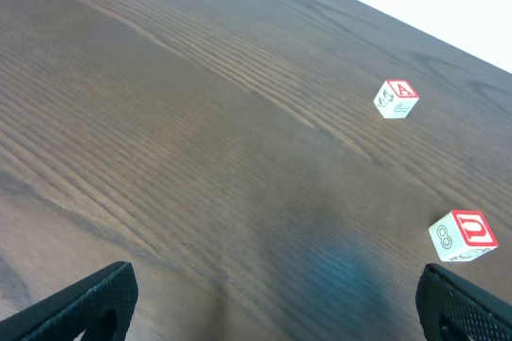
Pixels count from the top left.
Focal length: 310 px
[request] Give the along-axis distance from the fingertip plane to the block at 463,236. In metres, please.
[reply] In the pointing direction, the distance still to close between the jaws and the block at 463,236 is 0.114m.
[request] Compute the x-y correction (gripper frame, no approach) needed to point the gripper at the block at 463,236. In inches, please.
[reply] To line the gripper up with the block at 463,236 in its own frame, it should move 5.6in right and 2.9in down.
